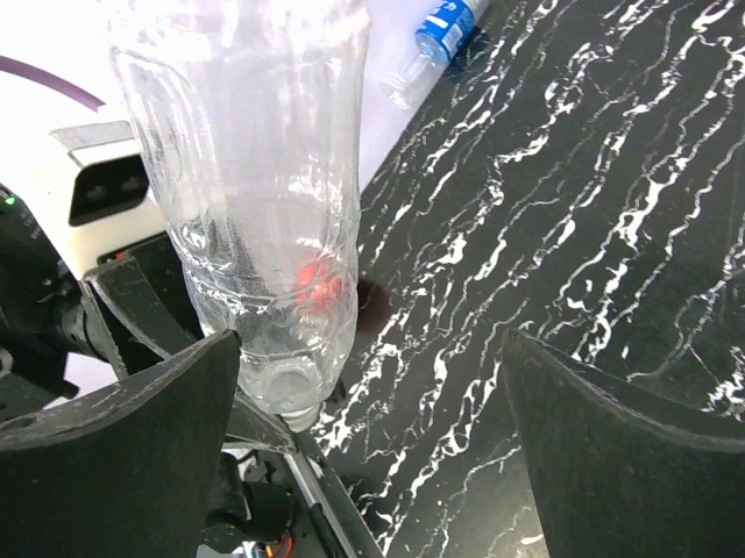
Question: Give the lateral move that would center the gripper on the bottle located at [241, 90]. Give it in centimetres.
Answer: left: 3.1

Question: Determine the axial distance between the fingertips and the bottle located at [241, 90]. Give it in centimetres.
Answer: 2.7

